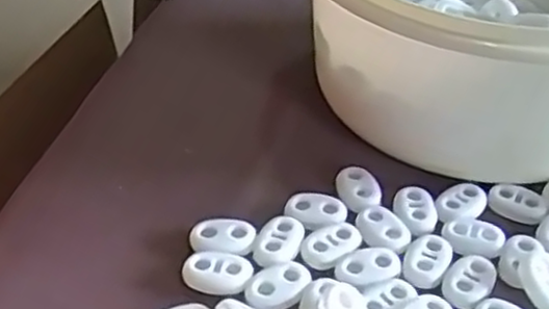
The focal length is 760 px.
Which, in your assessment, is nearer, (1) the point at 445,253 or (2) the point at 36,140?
(1) the point at 445,253

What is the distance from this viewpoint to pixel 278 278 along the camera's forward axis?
251mm

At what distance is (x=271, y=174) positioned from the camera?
0.301 metres

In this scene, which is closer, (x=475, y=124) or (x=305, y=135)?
(x=475, y=124)

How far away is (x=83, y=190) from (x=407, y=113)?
0.125m

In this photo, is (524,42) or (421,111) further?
(421,111)

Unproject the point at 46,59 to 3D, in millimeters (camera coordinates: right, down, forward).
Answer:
(-256, -108, 885)

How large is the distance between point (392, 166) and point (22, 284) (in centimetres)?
13.9

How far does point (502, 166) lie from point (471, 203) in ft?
0.069

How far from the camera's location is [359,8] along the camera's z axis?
26.1 centimetres

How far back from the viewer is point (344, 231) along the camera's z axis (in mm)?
268

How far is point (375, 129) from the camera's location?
0.301 meters

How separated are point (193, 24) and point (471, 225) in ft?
0.615

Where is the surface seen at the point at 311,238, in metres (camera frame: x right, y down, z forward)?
(0.013, 0.029, 0.266)

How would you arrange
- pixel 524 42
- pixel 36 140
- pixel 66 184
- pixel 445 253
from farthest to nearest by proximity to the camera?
pixel 36 140 → pixel 66 184 → pixel 445 253 → pixel 524 42

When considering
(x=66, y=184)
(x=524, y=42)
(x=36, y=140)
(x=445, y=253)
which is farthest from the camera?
(x=36, y=140)

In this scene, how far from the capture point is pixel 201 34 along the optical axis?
15.04 inches

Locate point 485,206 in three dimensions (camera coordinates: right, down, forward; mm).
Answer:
(79, 20, 281)

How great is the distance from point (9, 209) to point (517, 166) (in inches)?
7.38

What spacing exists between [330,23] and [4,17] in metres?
2.057

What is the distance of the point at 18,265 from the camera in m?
0.266

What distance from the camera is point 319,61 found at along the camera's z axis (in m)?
0.316

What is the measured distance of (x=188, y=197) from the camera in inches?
11.61
